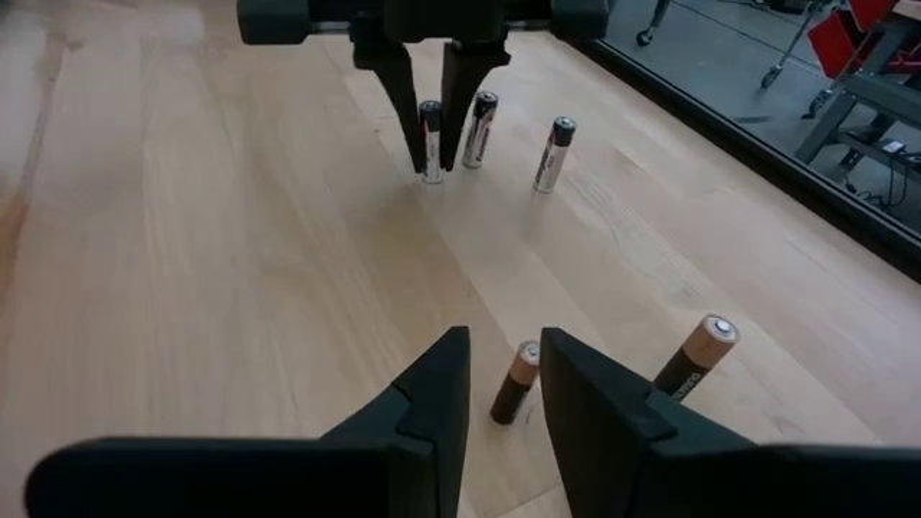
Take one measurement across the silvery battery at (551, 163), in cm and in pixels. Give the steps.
Physical span ≈ 4.8 cm
Edge pixels: (542, 192), (566, 118)
Span in the image = √((566 - 542)² + (192 - 118)²) = 78 px
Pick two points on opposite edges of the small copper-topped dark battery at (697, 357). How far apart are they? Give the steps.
Physical span ≈ 1.4 cm
Edge pixels: (682, 344), (710, 370)
Span in the image = √((710 - 682)² + (370 - 344)²) = 38 px
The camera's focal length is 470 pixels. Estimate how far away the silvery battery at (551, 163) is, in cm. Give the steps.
Depth = focal length × physical span / span in the image = 470 × 4.8 / 78 = 28.9 cm
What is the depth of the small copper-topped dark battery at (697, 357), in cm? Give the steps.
Depth = focal length × physical span / span in the image = 470 × 1.4 / 38 = 17.3 cm
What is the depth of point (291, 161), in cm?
27.6
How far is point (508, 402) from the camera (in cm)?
16.9
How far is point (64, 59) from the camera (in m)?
0.313
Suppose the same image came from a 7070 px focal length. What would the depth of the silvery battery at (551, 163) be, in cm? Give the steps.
Depth = focal length × physical span / span in the image = 7070 × 4.8 / 78 = 435.1 cm
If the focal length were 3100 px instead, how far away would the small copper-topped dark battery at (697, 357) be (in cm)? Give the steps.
Depth = focal length × physical span / span in the image = 3100 × 1.4 / 38 = 114.2 cm
